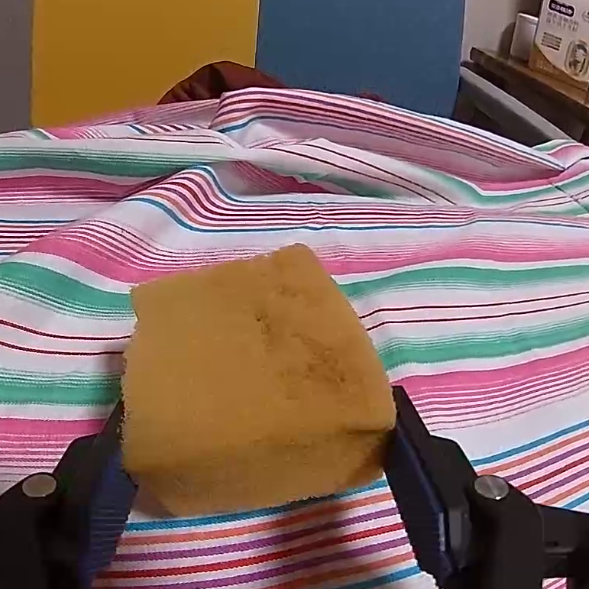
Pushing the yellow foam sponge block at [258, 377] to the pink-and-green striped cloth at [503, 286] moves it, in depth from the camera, farther
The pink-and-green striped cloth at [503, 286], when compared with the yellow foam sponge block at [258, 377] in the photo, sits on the right.
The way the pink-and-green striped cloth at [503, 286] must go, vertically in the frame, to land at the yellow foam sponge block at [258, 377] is down.
